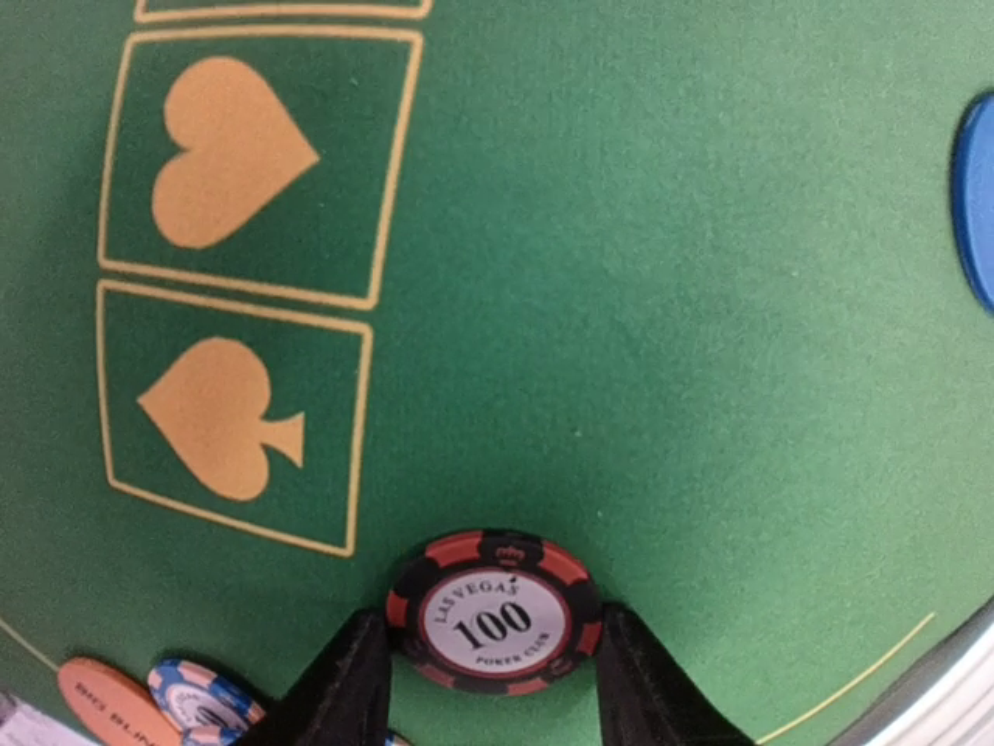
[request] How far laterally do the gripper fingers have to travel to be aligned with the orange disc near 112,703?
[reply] Left by 0.111m
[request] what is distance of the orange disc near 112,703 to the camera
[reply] Roughly 0.105m
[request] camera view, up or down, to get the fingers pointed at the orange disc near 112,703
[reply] Down
